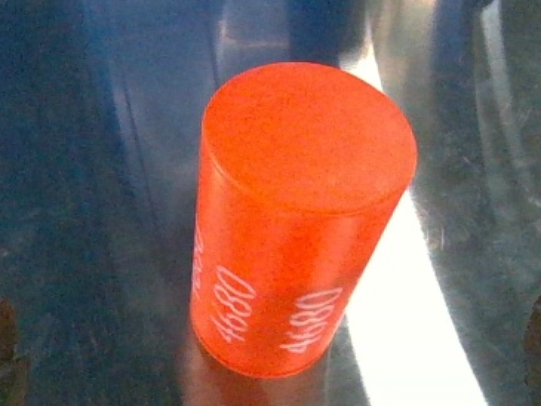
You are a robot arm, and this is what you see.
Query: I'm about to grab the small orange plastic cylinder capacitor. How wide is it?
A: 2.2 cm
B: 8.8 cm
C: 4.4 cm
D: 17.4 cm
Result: C
